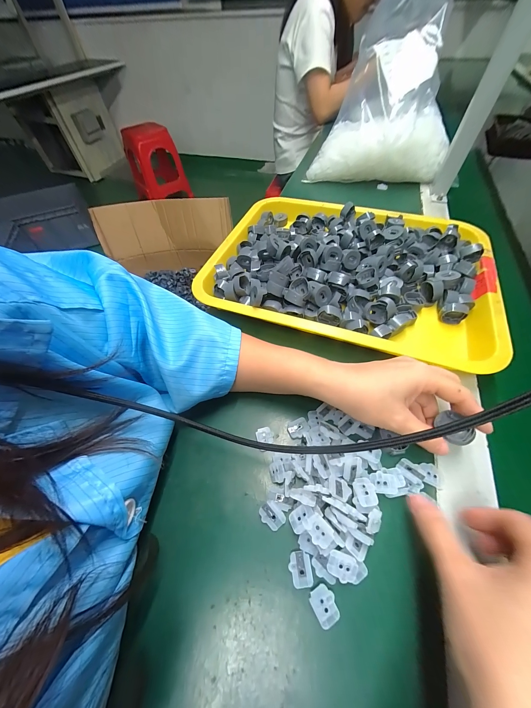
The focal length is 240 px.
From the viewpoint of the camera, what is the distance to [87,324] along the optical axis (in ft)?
0.628

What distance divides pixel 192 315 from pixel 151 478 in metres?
0.157

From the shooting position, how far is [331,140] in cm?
53.9

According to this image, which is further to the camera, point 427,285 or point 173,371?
point 427,285

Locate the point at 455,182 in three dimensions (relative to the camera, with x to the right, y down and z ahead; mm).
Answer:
(399, -361, 504)

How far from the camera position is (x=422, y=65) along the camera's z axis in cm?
45.7

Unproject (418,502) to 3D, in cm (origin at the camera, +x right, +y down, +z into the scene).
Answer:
(11.9, 11.5, 18.6)

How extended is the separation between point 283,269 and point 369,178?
426mm

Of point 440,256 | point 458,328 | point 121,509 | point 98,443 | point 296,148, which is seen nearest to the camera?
point 121,509

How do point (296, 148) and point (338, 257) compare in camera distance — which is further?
point (296, 148)

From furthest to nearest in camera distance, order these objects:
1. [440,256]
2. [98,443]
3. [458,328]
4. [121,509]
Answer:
[440,256] → [458,328] → [98,443] → [121,509]

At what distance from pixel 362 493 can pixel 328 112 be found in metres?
1.198

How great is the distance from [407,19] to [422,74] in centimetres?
8.8

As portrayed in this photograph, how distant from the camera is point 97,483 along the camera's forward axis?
15.8cm

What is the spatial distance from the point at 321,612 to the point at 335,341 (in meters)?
0.248

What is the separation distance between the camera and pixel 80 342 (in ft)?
0.591

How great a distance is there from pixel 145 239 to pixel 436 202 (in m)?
1.111

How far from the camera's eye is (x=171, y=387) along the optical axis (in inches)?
8.69

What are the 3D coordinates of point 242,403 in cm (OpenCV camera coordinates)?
(-2.5, 5.6, 27.0)

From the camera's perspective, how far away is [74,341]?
175mm

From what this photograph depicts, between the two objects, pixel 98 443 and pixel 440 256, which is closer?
pixel 98 443

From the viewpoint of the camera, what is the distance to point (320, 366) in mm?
223

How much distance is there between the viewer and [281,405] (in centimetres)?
26.7
